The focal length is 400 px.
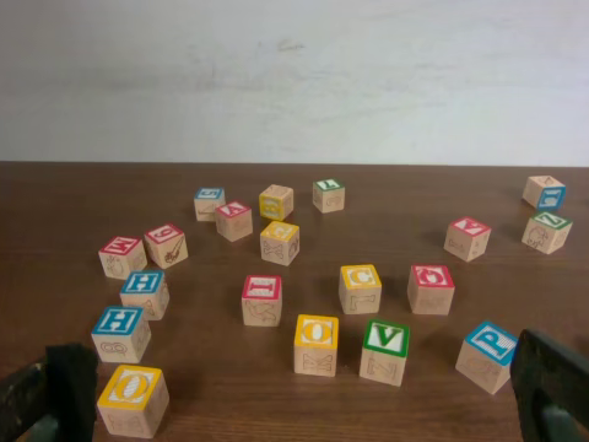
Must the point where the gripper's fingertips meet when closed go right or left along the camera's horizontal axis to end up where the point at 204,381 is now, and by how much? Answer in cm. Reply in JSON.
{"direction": "left", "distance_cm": 6.3}

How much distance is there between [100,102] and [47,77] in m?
0.081

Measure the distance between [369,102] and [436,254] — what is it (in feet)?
0.867

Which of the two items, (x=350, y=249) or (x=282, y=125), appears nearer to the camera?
(x=350, y=249)

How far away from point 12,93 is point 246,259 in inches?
19.11

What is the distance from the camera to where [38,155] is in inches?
25.62

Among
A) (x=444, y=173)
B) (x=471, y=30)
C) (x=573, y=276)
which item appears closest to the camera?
(x=573, y=276)

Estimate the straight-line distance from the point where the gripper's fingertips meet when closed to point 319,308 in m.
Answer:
0.255

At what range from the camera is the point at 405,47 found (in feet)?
1.748

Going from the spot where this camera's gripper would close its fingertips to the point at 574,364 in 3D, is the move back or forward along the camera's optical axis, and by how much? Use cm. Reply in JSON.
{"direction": "back", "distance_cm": 2.2}

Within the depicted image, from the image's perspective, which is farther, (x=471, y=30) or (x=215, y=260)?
(x=471, y=30)

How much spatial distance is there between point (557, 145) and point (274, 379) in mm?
556

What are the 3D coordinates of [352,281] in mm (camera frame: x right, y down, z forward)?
(48, 50, 332)

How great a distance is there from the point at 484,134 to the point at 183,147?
45.8 centimetres

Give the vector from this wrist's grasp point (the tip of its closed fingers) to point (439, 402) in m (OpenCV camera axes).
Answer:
(0.100, 0.089, 0.174)

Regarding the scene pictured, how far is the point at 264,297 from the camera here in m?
0.317

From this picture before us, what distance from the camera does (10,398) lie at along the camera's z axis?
6.8cm

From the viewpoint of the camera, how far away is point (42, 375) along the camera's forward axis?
0.076 m

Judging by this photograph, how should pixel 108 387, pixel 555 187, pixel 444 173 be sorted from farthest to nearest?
pixel 444 173
pixel 555 187
pixel 108 387

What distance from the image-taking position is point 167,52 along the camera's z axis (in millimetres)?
554

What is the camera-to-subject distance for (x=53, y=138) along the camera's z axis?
632mm

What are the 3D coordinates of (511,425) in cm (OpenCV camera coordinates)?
(13.9, 13.1, 25.4)

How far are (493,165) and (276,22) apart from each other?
38.4cm

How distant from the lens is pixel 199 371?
29.1 centimetres

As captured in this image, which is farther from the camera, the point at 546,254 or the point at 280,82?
the point at 280,82

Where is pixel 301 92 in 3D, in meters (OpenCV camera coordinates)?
(0.009, -0.184, 0.573)

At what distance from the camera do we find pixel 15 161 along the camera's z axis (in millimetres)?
650
